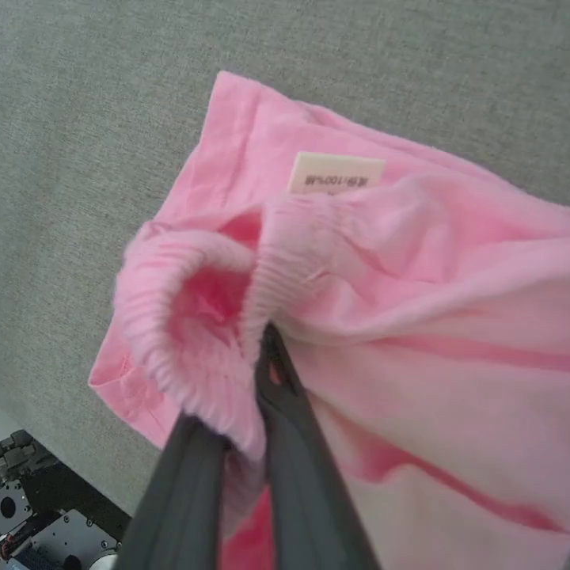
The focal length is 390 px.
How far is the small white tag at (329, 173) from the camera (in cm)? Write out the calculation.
Physical size ≈ 3.5 cm
Edges: (292, 172), (380, 175)
Size in pixels = √((380 - 292)² + (175 - 172)²) = 88 px
Depth = focal length · physical size / size in pixels = 390 · 3.5 / 88 = 15.5 cm
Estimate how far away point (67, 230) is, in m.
0.217
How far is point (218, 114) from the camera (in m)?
0.178
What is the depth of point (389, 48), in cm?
16.9
